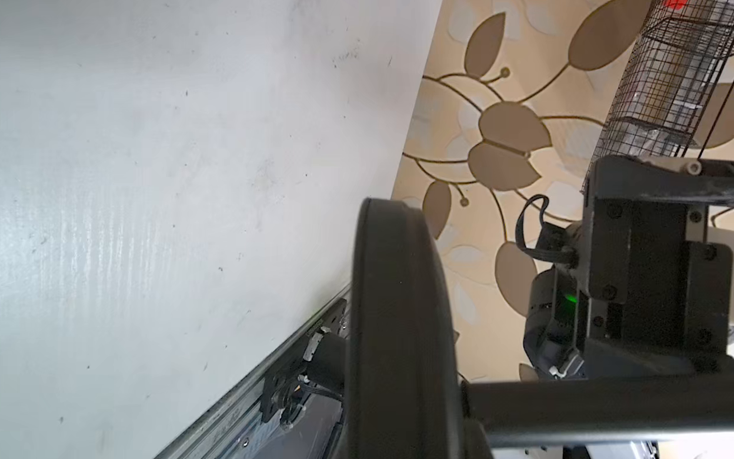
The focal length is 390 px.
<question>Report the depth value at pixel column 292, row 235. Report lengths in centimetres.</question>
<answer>Its depth is about 40.0 cm.</answer>
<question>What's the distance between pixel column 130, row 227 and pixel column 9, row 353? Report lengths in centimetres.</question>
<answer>I get 6.8 cm.</answer>
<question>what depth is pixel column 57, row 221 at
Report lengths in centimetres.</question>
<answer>The depth is 18.8 cm.</answer>
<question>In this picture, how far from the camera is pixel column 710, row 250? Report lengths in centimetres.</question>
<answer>I'd say 18.5 cm.</answer>
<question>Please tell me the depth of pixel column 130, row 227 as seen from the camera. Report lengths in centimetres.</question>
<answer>Pixel column 130, row 227 sits about 22.5 cm away.</answer>
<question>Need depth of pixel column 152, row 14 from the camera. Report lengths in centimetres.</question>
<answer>Roughly 19.3 cm.</answer>
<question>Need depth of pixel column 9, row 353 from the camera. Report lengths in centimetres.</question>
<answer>Close to 19.1 cm.</answer>
